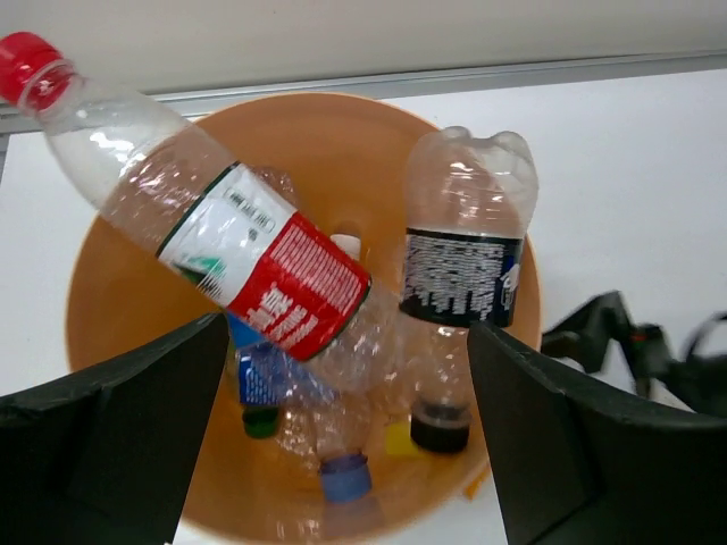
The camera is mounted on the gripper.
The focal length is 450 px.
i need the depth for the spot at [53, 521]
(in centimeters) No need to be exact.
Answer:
Looks like 7 centimeters.
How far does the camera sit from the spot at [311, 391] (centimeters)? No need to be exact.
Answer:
The depth is 27 centimeters.
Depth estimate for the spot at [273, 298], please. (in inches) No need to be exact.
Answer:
That's 8 inches.
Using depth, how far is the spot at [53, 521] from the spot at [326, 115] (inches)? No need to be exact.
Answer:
9 inches
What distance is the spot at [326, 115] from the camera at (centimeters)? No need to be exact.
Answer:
26 centimeters.
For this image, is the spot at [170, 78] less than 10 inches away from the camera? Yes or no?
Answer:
no
